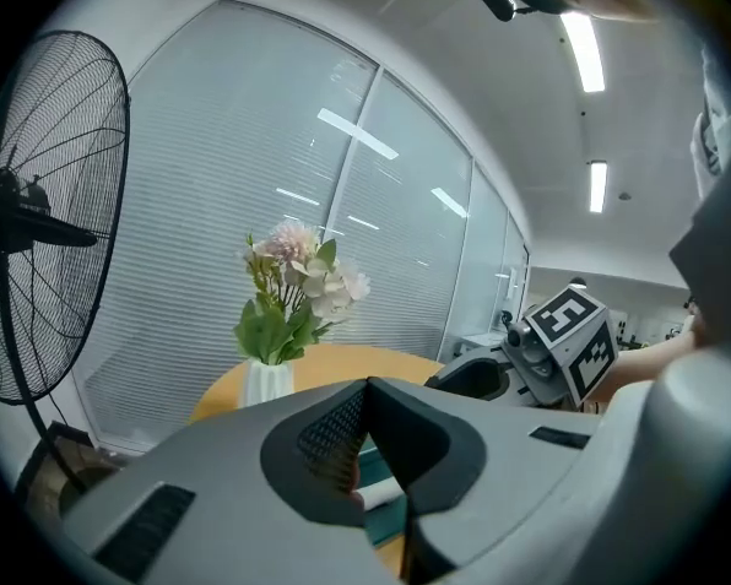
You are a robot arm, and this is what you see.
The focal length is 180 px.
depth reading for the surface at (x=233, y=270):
59.3 centimetres
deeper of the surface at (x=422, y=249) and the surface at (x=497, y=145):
the surface at (x=497, y=145)
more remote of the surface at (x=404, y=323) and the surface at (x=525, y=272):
the surface at (x=525, y=272)
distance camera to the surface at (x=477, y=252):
155.4 centimetres
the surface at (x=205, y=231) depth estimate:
51.4 centimetres
